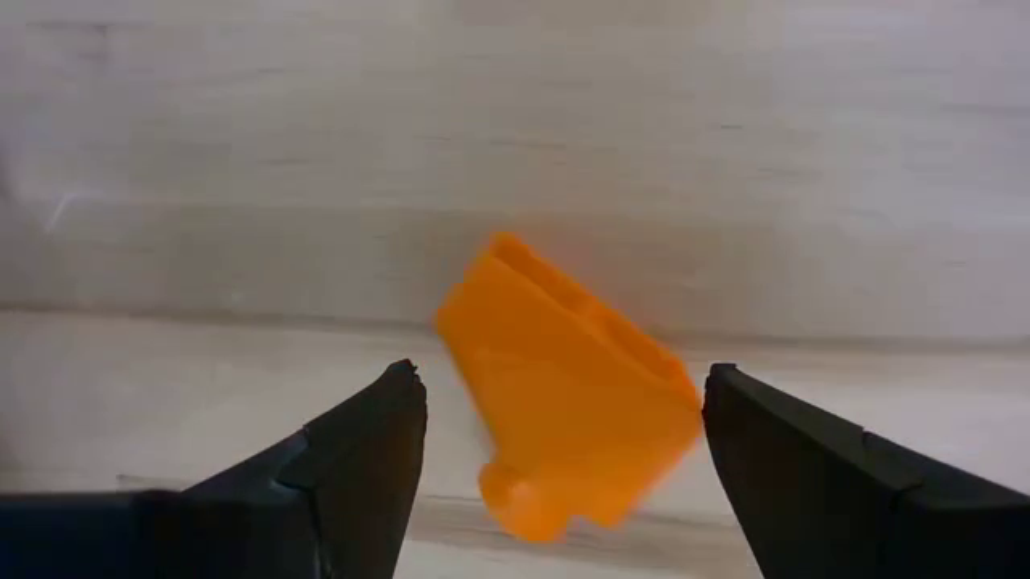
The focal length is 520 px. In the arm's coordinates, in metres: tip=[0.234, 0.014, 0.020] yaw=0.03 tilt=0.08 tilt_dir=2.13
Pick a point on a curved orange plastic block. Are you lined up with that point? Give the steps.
Curved orange plastic block: at (585, 394)
Spot straight below the gripper: (567, 383)
Gap right in the image ≈ 0.004 m
Gap up in the image ≈ -0.003 m
Image right, in the arm's axes = (cos(yaw), sin(yaw)) = (cos(0.03), sin(0.03)) = (1.000, 0.030)
Image up, in the arm's axes = (-sin(yaw), cos(yaw)) = (-0.030, 1.000)
Move = gap right × image right + gap up × image up = 0.004 × (1.000, 0.030) + (-0.003) × (-0.030, 1.000) = (0.004, -0.003) m
Target = tip + move = (0.234, 0.014) + (0.004, -0.003) = (0.238, 0.011) m
Length of the move = √(0.004² + (-0.003)²) = 0.005 m
Lined up (within 0.02 m)? 0.005 < 0.02, so yes
